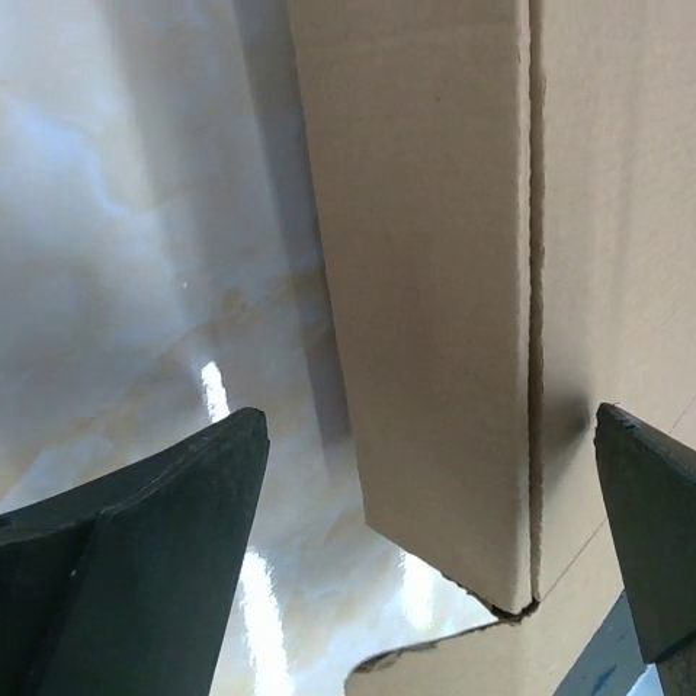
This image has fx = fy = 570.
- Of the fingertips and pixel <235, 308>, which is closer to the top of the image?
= pixel <235, 308>
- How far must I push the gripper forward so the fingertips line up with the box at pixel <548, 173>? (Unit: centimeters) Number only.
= 1.5
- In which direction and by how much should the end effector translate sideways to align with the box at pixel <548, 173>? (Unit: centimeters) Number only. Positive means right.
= 2.3
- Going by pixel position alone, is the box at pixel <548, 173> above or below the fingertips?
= above
